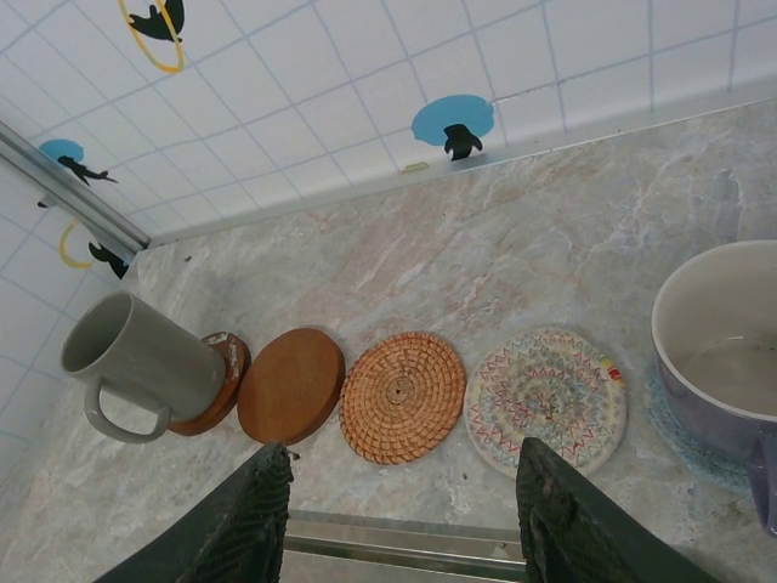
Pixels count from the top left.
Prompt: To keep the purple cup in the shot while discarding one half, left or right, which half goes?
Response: left

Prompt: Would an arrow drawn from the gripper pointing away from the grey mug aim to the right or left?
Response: right

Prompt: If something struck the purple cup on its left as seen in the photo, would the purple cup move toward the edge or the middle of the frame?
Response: the edge

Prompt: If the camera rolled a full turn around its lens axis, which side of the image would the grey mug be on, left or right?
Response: left

